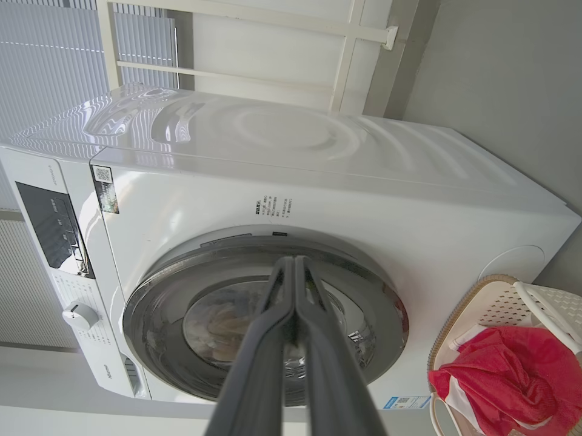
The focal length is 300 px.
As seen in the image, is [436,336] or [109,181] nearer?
[109,181]

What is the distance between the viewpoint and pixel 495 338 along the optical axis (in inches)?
17.64

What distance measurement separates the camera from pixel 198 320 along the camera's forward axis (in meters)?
0.527

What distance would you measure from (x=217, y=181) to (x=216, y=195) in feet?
0.063

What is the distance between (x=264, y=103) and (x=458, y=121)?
0.481 m

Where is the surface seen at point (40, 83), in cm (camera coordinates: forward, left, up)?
(107.7, 95.6, 51.3)

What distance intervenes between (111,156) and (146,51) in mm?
900

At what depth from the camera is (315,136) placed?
1.773 feet

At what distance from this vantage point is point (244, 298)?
506 millimetres

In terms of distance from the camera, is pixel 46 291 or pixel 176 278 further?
pixel 46 291

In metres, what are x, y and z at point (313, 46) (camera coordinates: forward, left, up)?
(1.062, -0.079, 0.619)

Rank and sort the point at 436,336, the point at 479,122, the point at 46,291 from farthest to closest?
the point at 46,291 > the point at 479,122 > the point at 436,336

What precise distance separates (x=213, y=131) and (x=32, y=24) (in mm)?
1060

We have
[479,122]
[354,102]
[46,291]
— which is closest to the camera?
[479,122]

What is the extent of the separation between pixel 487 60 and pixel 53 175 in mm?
845

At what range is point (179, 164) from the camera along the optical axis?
38.3 centimetres

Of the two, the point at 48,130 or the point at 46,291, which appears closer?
the point at 48,130

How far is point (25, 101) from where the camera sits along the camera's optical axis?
1.106 m

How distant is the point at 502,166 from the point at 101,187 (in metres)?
0.660

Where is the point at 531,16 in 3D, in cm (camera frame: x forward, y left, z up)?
(53.3, -44.4, 37.3)

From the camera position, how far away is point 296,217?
398 mm

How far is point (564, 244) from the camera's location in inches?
17.70

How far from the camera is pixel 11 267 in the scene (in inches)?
58.98
